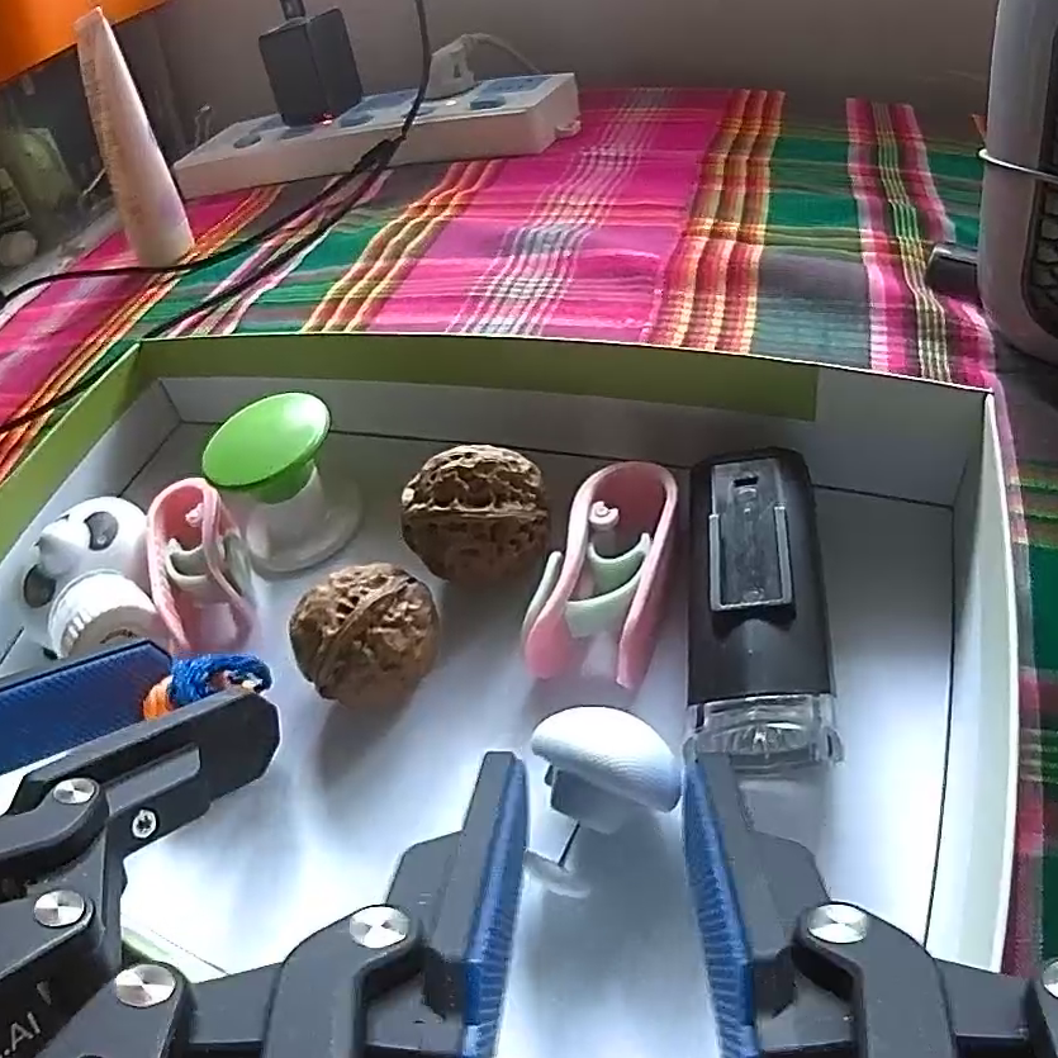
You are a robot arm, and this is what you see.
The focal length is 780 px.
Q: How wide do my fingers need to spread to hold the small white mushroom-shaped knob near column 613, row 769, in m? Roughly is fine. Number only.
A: 0.02
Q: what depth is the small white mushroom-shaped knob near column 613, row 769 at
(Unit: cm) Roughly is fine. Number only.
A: 12
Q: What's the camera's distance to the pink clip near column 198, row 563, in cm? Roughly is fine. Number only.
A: 17
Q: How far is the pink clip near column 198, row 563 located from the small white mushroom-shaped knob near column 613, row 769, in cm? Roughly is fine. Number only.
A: 12
